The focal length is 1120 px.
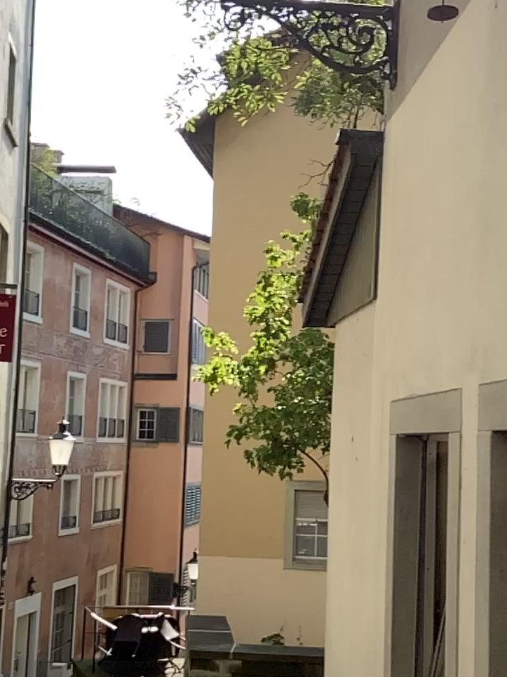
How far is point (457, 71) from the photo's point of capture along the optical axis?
4169mm

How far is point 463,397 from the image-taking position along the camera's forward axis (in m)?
3.80

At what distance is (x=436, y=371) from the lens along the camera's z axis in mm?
4173

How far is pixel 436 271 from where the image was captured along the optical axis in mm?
4306

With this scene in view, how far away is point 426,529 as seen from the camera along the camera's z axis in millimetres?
4855
